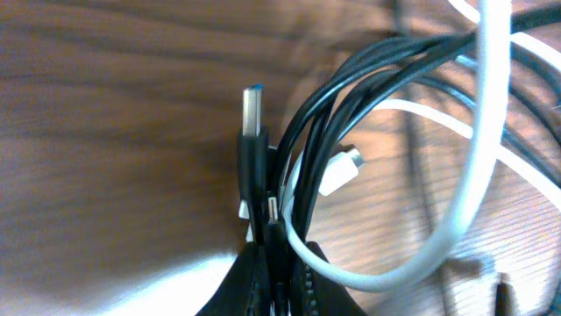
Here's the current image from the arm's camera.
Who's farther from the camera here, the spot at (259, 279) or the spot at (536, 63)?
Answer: The spot at (536, 63).
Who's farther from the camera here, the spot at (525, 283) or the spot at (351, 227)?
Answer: The spot at (525, 283).
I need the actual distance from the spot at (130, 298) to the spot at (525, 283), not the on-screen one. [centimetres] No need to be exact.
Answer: About 23 cm.
